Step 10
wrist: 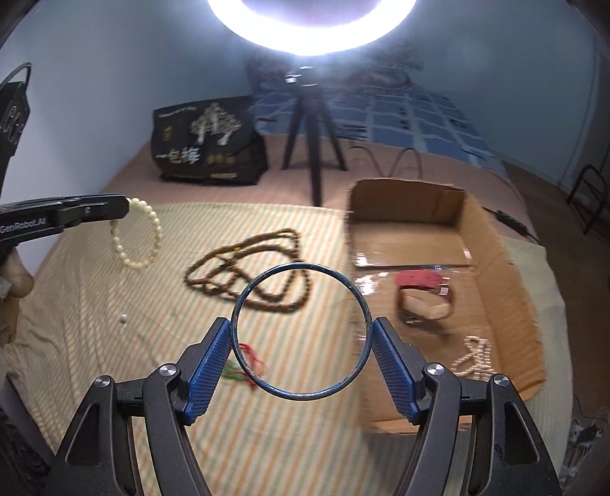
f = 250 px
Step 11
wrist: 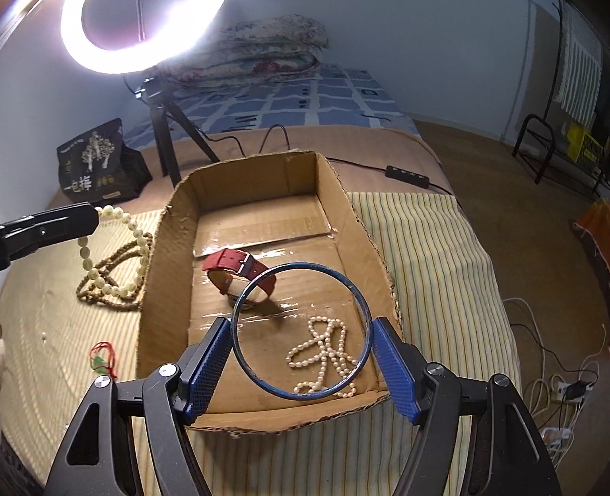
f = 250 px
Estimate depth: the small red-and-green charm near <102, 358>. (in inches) 6.9 in
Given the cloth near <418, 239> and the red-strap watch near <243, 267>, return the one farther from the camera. The cloth
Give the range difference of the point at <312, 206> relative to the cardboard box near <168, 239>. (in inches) 3.1 in
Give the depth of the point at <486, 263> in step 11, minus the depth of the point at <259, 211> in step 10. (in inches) -4.4 in
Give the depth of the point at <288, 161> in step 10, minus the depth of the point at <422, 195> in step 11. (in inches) 4.7 in
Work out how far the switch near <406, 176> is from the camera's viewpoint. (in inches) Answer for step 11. 13.1 in
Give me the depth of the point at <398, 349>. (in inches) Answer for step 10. 3.3 in
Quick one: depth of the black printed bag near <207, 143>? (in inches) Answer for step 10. 14.4 in
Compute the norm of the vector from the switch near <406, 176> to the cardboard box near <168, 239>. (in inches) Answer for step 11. 12.8 in
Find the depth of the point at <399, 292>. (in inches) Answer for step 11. 8.5 in
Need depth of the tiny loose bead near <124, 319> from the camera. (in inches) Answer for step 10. 9.1 in
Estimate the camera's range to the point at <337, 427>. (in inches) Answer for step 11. 5.8 in
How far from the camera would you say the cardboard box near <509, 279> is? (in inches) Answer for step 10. 7.3 in
